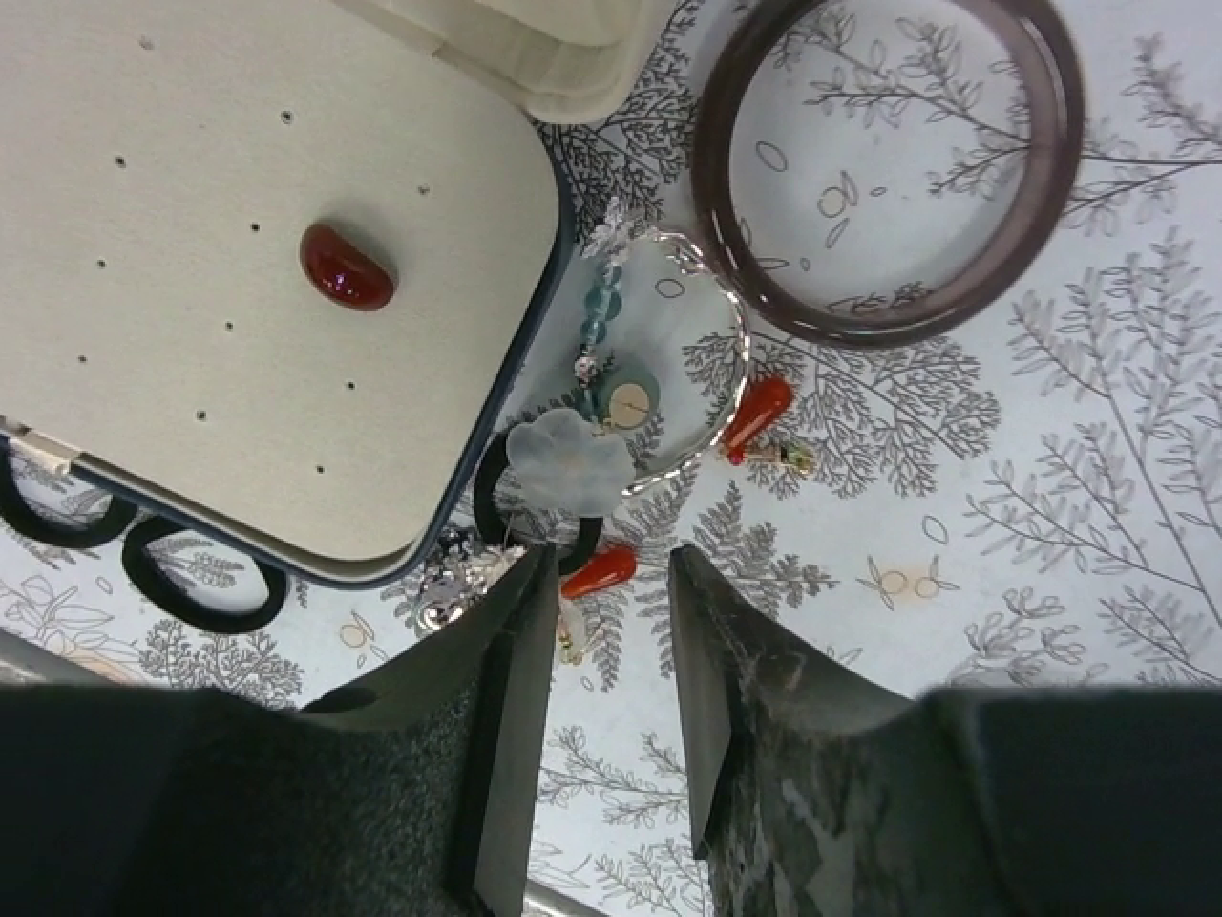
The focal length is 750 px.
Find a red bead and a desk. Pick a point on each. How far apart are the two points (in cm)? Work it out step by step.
Red bead: pixel (348, 268), depth: about 13.3 cm
Desk: pixel (1070, 518), depth: about 18.6 cm
Offset in the image plane: about 16.9 cm
Depth offset = 18.6 - 13.3 = 5.3 cm
Distance = sqrt(offset in the image plane^2 + depth offset^2) = sqrt(16.9^2 + 5.3^2) = 17.7 cm
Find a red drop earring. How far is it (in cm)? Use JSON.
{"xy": [600, 566], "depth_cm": 19.2}
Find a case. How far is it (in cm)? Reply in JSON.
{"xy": [191, 346], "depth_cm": 14.6}
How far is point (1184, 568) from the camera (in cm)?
18.9
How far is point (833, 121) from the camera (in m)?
0.155
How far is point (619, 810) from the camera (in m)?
0.229
